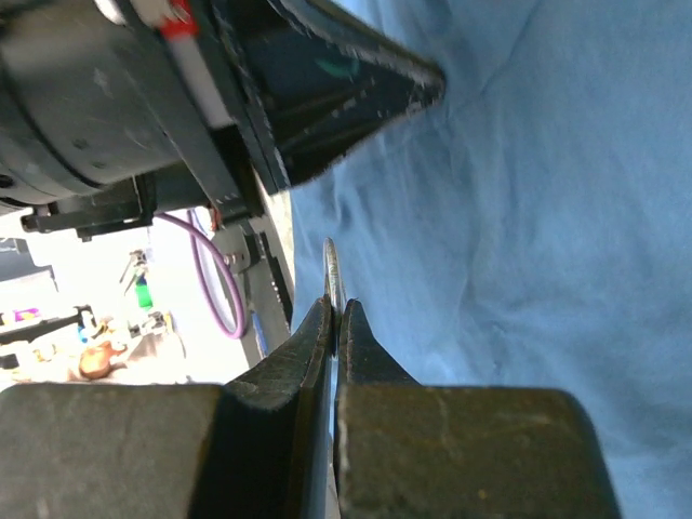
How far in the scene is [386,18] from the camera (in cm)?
19.2

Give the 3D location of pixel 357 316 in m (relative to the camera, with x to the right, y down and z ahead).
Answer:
(0.001, 0.017, 0.125)

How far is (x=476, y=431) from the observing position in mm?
31

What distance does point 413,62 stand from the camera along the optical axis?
162 mm

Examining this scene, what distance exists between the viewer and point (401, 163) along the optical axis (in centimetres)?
20.9

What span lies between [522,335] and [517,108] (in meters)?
0.09

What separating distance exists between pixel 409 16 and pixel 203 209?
1.133ft

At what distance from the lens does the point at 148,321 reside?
0.82 metres

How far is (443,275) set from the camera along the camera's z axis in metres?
0.21

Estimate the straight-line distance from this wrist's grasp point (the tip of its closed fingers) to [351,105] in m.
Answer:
0.08

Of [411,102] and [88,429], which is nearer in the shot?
[88,429]

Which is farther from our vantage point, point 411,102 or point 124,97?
point 411,102

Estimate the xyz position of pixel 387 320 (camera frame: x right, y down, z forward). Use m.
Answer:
(0.020, 0.037, 0.250)

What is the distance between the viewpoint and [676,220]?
0.13 metres

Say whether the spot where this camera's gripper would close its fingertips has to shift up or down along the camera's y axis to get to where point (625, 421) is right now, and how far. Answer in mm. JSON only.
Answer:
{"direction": "down", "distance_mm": 41}

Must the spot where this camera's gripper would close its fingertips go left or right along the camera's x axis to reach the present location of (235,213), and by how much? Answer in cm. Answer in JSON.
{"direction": "left", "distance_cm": 3.6}

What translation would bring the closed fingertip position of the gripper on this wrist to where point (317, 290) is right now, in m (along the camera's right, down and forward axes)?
(-0.020, 0.004, 0.144)

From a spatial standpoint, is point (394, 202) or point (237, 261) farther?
point (237, 261)

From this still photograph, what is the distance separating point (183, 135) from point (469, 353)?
15.5cm

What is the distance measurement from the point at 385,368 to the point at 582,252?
0.10m

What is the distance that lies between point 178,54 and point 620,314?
157mm

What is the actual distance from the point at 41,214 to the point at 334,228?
0.22m

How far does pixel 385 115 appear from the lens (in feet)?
0.58

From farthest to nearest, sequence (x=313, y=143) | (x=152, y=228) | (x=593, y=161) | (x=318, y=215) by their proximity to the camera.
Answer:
1. (x=152, y=228)
2. (x=318, y=215)
3. (x=313, y=143)
4. (x=593, y=161)

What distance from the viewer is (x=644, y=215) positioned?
13.3cm

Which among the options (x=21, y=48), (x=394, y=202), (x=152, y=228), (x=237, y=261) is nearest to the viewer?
(x=21, y=48)

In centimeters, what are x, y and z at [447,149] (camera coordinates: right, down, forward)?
(4.1, -4.8, 18.7)
